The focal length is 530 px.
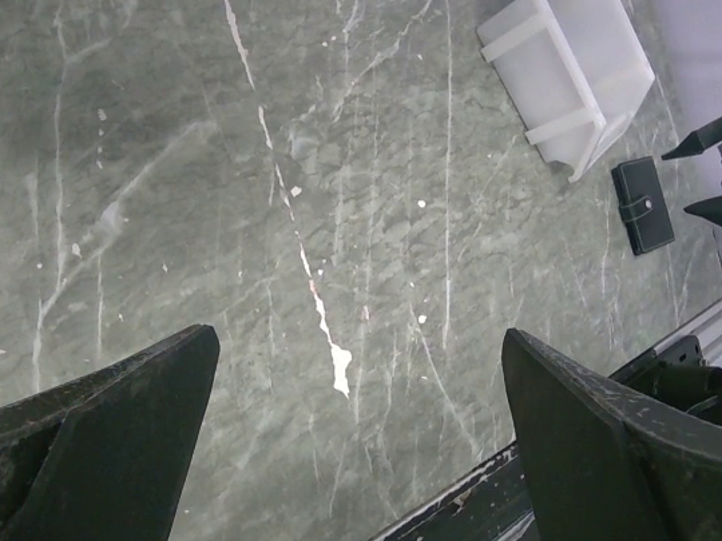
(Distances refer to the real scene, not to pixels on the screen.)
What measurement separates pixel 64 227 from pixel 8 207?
28 mm

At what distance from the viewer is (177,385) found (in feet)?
0.425

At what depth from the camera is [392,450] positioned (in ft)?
1.288

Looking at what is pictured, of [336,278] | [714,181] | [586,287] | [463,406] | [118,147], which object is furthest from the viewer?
[714,181]

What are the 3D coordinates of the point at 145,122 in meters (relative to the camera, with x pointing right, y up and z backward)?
(-0.134, 0.092, -0.328)

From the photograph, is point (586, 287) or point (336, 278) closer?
point (336, 278)

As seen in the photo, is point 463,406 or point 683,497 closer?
point 683,497

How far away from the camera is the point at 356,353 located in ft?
1.265

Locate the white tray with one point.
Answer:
(580, 58)

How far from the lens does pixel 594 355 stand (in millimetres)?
528

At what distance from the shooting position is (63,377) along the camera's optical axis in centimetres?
29.0

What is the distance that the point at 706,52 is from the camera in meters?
0.690

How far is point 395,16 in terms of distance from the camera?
44.1 centimetres

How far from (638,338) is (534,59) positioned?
326 millimetres

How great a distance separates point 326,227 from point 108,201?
0.472ft

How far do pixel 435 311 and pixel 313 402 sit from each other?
0.127 metres

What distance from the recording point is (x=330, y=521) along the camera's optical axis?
36.1 centimetres

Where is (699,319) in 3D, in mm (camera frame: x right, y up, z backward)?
(430, -63, -644)
